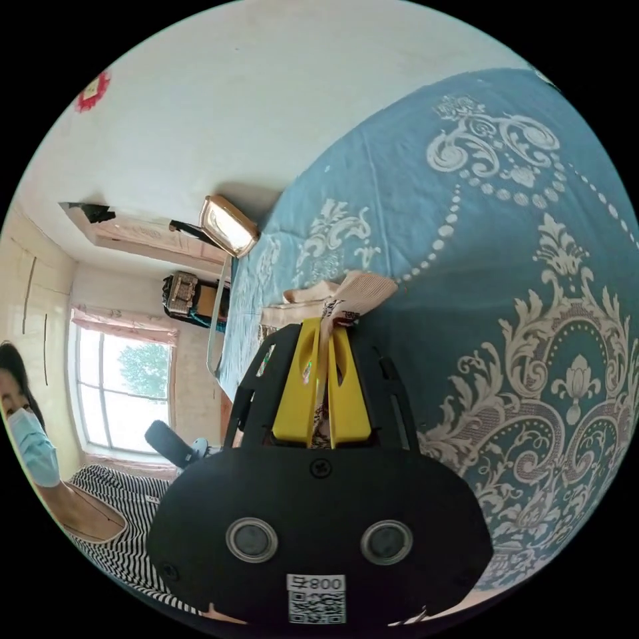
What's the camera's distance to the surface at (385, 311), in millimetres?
296mm
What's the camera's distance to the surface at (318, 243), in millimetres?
492mm
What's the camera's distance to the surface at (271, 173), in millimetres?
699mm
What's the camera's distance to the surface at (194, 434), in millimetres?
2968mm
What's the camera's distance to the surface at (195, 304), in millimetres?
2480mm
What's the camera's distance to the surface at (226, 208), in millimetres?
861mm
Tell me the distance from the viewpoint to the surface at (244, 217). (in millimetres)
942mm
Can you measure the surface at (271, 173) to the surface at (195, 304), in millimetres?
2511mm
